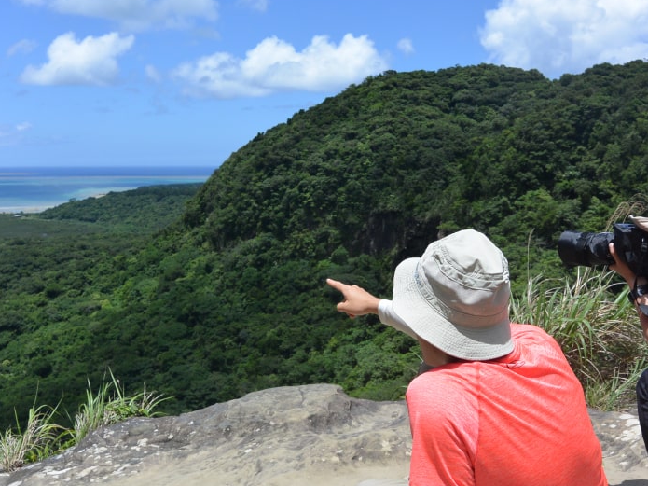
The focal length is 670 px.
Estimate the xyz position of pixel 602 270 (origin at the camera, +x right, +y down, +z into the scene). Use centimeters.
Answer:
(170, 17, 403)

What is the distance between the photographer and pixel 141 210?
76545 millimetres

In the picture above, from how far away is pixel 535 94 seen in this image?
116 feet

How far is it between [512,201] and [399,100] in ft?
55.4

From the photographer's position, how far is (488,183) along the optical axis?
2271 centimetres

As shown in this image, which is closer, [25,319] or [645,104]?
[645,104]

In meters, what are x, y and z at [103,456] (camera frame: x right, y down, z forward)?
(-1.09, 1.06, 3.40)

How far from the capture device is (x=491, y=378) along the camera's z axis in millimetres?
1248

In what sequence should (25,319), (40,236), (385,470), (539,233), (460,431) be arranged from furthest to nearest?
(40,236)
(25,319)
(539,233)
(385,470)
(460,431)

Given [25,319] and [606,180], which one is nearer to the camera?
[606,180]

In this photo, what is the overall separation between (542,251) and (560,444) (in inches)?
547

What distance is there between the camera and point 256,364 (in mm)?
22237

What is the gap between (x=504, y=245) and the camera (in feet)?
60.2

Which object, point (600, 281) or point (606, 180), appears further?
point (606, 180)

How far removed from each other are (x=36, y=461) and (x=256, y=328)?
21299mm

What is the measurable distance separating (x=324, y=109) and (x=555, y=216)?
72.9 feet

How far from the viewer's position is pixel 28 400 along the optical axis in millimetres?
21679

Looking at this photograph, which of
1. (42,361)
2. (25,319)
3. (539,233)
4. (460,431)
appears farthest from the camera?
(25,319)

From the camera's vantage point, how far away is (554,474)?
4.10 feet

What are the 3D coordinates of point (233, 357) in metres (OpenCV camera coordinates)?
(-3.10, 3.94, 23.32)

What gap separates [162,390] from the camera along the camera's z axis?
19687mm

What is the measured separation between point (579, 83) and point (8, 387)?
26.5 meters

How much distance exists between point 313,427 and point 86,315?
30.3 metres
